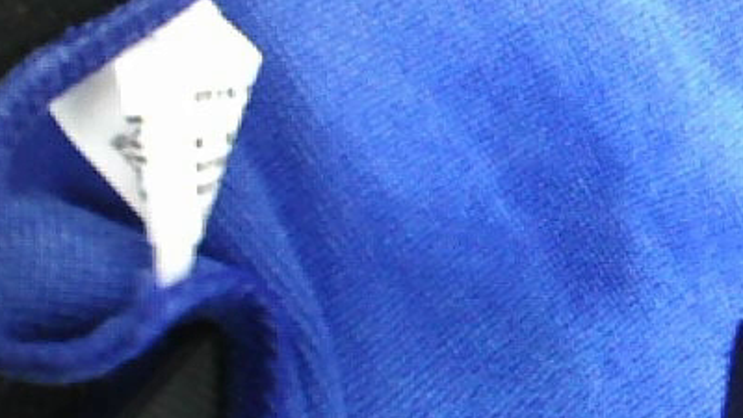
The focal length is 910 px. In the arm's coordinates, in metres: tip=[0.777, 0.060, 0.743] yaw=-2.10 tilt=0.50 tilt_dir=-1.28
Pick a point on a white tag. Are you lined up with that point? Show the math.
White tag: pixel (166, 142)
Where the gripper would land: (444, 368)
Error right in the image ≈ -0.040 m
Error up in the image ≈ 0.032 m
Image right, in the arm's axes = (cos(yaw), sin(yaw)) = (cos(-2.10), sin(-2.10)) = (-0.505, -0.863)
Image up, in the arm's axes = (-sin(yaw), cos(yaw)) = (0.863, -0.505)
Move = error right × image right + error up × image up = -0.040 × (-0.505, -0.863) + 0.032 × (0.863, -0.505) = (0.048, 0.018) m
New position = tip + move = (0.777, 0.060) + (0.048, 0.018) = (0.825, 0.078) m
Distance to move = √(0.048² + 0.018²) = 0.051 m
Lined up (within 0.02 m)? 0.051 ≥ 0.02, so no
